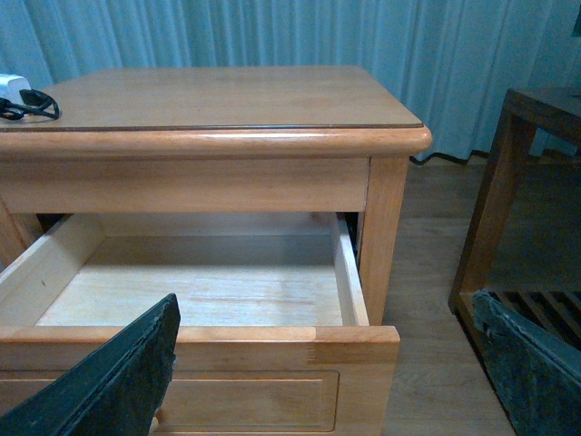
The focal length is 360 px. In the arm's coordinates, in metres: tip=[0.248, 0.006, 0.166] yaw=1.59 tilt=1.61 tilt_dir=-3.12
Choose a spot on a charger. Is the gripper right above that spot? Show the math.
Charger: pixel (26, 104)
Spot straight below the gripper: below the image
Offset right in the image ≈ -0.264 m
Offset up in the image ≈ 0.279 m
Image right, in the arm's axes = (cos(yaw), sin(yaw)) = (cos(1.59), sin(1.59)) = (-0.019, 1.000)
Image up, in the arm's axes = (-sin(yaw), cos(yaw)) = (-1.000, -0.019)
Move = offset right × image right + offset up × image up = -0.264 × (-0.019, 1.000) + 0.279 × (-1.000, -0.019) = (-0.274, -0.269) m
Goal = tip + move = (0.248, 0.006) + (-0.274, -0.269) = (-0.026, -0.263) m
Length of the move = √((-0.274)² + (-0.269)²) = 0.384 m
Lined up (within 0.02 m)? 0.384 ≥ 0.02, so no
